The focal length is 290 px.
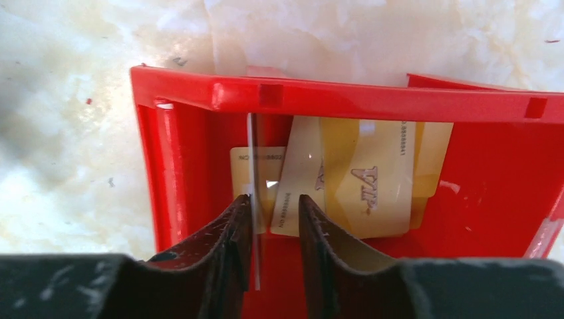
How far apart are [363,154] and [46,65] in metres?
0.17

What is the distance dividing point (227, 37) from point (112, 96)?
68 mm

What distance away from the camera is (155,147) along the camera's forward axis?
130 millimetres

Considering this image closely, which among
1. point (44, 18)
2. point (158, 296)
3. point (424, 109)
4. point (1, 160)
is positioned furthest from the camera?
point (1, 160)

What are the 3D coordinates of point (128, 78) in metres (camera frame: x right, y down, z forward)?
(-0.080, -0.043, 0.149)

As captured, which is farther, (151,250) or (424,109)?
(151,250)

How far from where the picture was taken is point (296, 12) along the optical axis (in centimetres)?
14.7

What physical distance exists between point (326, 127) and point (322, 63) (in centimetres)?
3.5

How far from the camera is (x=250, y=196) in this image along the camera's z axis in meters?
0.14

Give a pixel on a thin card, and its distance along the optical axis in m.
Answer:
[253, 153], 0.165 m

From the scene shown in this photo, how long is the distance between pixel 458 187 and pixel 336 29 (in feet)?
0.37

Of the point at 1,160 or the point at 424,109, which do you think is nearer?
the point at 424,109

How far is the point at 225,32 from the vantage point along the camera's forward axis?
146 millimetres

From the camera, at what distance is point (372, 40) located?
15.6 cm

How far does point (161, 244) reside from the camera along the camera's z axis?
0.15 meters

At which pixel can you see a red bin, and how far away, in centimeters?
(332, 96), 8.5 centimeters

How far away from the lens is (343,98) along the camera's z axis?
0.281ft

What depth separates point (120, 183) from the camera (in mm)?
170

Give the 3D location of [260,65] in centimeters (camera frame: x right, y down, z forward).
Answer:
(-1.2, -5.2, 15.4)
